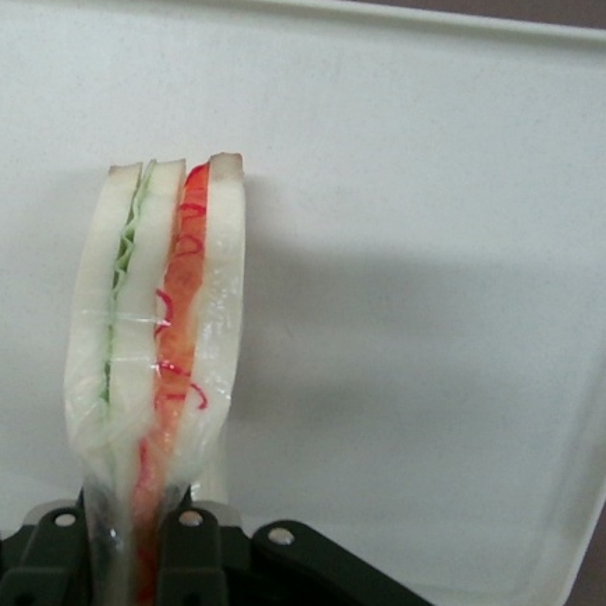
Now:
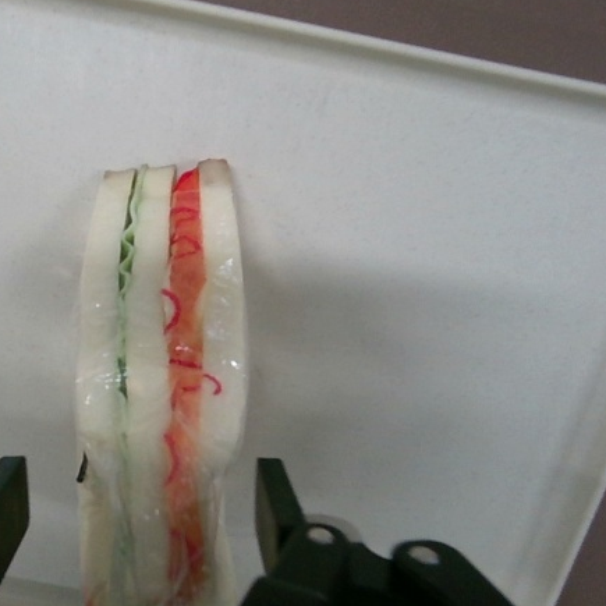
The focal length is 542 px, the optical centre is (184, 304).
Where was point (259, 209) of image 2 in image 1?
[281, 178]
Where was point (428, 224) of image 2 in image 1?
[444, 181]
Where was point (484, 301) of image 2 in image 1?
[503, 251]
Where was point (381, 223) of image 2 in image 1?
[398, 183]
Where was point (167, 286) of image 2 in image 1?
moved
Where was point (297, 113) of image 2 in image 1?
[312, 84]
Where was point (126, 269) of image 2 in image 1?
moved
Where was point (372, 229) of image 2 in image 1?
[390, 189]
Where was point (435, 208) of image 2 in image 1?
[450, 164]
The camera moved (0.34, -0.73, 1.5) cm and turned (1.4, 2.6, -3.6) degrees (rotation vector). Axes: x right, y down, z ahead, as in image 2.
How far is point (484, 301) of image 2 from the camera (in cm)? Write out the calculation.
In image 1: (503, 251)
Lens distortion: small
With the camera's turn undone = (503, 251) rotated by (-1.4, -2.6, 3.6) degrees = (472, 284)
Disparity in y = 284 - 301 = -17 px
Pixels from centre = 284 - 304 = -20 px
Depth = (focal length · move down - pixels from centre · move ahead) / disparity = (542 · (-0.73) - (-20) · 1.5) / (-17) = (-395.66 - (-30)) / (-17) = -365.66 / (-17) = 21.5 cm
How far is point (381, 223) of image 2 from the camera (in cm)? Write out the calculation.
In image 1: (398, 183)
Lens distortion: small
With the camera's turn undone = (398, 183) rotated by (-1.4, -2.6, 3.6) degrees = (376, 211)
Disparity in y = 211 - 223 = -12 px
Pixels from centre = 211 - 304 = -93 px
Depth = (focal length · move down - pixels from centre · move ahead) / disparity = (542 · (-0.73) - (-93) · 1.5) / (-12) = (-395.66 - (-139.5)) / (-12) = -256.16 / (-12) = 21.3 cm
